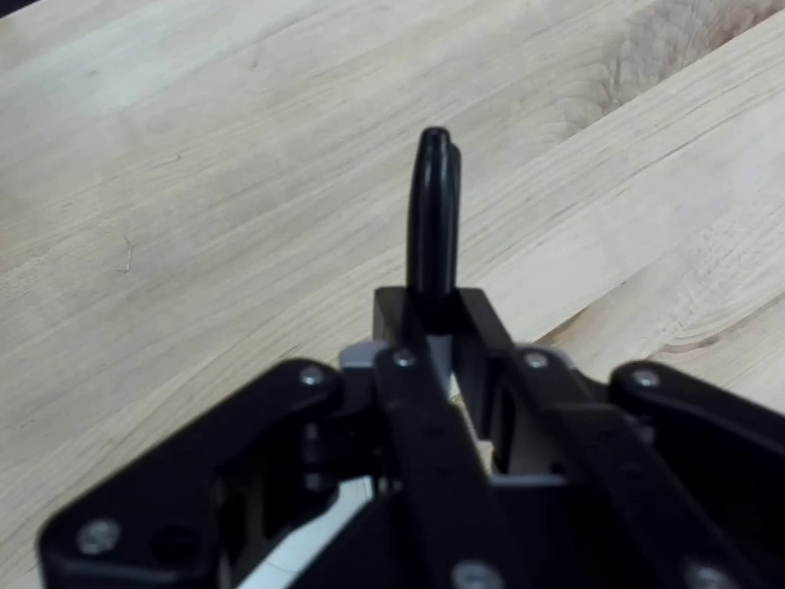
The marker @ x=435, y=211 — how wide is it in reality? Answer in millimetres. About 12 millimetres.
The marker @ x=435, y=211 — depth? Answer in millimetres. About 159 millimetres.
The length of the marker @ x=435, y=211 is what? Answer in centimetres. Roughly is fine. About 4 centimetres.
